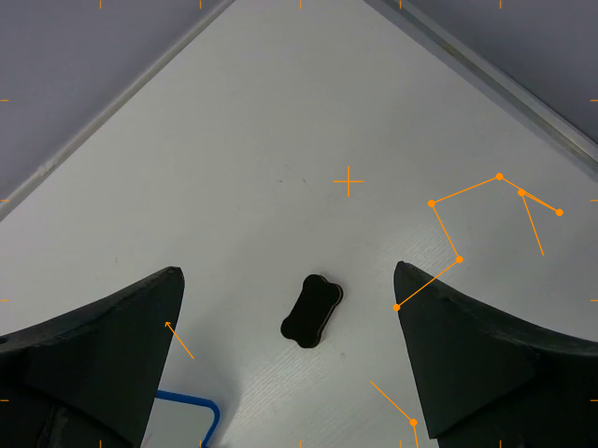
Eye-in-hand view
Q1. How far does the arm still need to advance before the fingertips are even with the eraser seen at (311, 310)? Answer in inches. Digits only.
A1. 3.6

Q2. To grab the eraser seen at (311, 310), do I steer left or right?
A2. right

